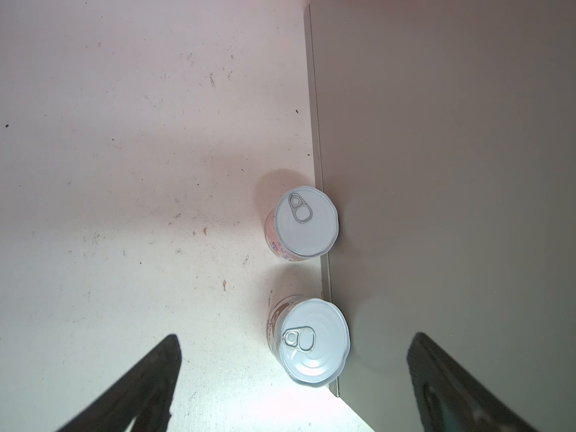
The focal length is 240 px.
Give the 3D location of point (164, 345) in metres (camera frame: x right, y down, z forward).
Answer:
(-0.044, 0.043, 0.087)

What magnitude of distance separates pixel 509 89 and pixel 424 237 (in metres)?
0.097

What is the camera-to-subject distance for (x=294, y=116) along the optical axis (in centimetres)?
36.2

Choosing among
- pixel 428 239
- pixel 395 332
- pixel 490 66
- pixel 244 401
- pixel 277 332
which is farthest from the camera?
pixel 244 401

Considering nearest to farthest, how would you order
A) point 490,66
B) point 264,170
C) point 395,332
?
point 490,66 < point 395,332 < point 264,170

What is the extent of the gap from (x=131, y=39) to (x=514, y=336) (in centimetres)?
47.3

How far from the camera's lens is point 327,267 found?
30.6 centimetres

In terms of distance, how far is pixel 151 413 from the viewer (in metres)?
0.081

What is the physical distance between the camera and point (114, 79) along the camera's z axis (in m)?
0.305

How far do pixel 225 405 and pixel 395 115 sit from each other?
0.318m

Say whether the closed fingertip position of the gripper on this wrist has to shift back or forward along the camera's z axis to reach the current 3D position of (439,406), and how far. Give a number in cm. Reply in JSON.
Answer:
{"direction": "back", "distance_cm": 1.7}

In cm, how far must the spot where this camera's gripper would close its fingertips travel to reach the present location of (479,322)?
12.4

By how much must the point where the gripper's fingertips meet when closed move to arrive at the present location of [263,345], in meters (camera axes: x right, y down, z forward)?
(-0.030, 0.090, 0.187)

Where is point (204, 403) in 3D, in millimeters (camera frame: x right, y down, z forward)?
(-86, 181, 255)

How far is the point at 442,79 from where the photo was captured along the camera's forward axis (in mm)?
168

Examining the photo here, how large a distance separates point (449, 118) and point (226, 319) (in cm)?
27.5

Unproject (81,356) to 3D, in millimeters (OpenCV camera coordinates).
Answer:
(-198, 126, 238)

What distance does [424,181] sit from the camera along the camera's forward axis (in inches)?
7.12

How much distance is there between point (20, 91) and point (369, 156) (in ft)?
1.279

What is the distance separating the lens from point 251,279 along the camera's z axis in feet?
0.963

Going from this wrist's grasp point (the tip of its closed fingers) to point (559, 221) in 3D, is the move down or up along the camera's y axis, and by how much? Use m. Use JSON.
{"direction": "up", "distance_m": 0.047}

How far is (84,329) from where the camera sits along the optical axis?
24.3 cm

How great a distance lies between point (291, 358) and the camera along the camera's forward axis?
23.0cm

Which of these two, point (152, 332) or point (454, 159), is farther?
point (152, 332)

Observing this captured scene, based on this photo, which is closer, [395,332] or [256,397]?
[395,332]

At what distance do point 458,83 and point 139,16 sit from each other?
402mm

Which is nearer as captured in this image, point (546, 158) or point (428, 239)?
point (546, 158)
